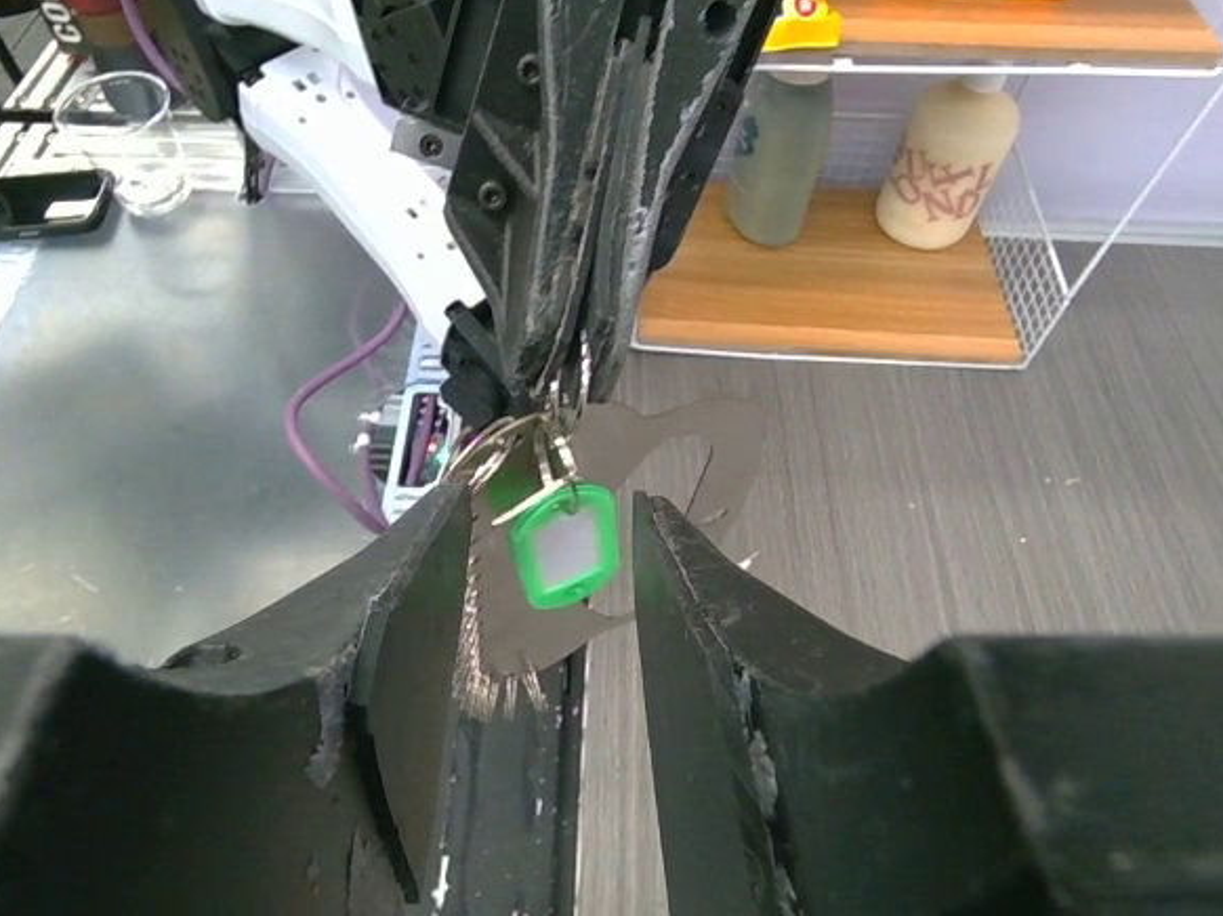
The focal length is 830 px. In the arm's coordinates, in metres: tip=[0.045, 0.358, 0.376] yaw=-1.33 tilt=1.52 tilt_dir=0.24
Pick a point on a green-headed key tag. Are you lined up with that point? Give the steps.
Green-headed key tag: at (560, 545)
Going straight down, the gripper lands at: (554, 852)
Error right in the image ≈ 0.002 m
Error up in the image ≈ 0.006 m
Image right, in the arm's axes = (cos(yaw), sin(yaw)) = (cos(-1.33), sin(-1.33)) = (0.238, -0.971)
Image up, in the arm's axes = (-sin(yaw), cos(yaw)) = (0.971, 0.238)
Move = error right · image right + error up · image up = 0.002 · (0.238, -0.971) + 0.006 · (0.971, 0.238) = (0.006, -0.001) m
Goal = tip + move = (0.045, 0.358) + (0.006, -0.001) = (0.051, 0.357) m
Length of the move = √(0.006² + (-0.001)²) = 0.006 m
Lined up (within 0.02 m)? 0.006 < 0.02, so yes
